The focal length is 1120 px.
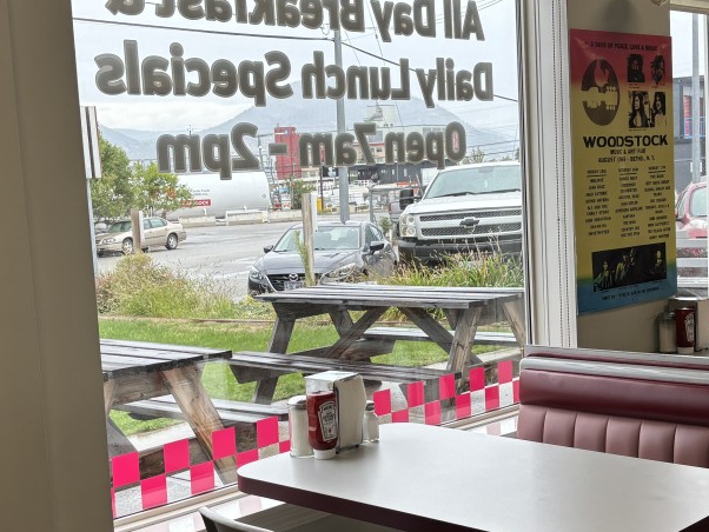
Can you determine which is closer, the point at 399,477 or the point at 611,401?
the point at 399,477

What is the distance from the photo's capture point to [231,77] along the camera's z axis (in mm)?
3070

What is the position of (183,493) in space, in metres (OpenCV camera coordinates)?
(-0.46, 0.61, 3.01)

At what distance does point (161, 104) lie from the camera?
2.93m

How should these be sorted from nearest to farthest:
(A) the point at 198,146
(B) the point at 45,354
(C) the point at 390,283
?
1. (B) the point at 45,354
2. (A) the point at 198,146
3. (C) the point at 390,283

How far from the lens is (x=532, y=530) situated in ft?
7.11

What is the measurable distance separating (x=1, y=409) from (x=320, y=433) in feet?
2.63

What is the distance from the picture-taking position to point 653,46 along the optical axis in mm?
4312

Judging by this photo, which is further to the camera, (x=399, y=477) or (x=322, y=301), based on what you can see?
(x=322, y=301)

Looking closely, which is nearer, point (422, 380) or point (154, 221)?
point (154, 221)

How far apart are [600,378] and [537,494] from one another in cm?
91

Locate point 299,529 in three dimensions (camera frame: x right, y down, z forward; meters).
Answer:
(-0.15, 0.72, 3.05)

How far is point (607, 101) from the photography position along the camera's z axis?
4.08m

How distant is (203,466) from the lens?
306 centimetres

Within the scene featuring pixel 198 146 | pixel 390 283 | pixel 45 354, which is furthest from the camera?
pixel 390 283

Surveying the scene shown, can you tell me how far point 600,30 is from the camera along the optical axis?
405 centimetres

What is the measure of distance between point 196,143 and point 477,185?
1171 mm

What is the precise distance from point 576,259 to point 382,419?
97cm

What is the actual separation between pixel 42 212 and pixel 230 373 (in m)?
0.82

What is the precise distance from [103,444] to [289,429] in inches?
22.5

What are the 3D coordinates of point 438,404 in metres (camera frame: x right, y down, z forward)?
(0.28, 0.46, 3.70)

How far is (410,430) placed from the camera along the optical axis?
10.2ft

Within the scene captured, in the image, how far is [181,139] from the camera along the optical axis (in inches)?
118
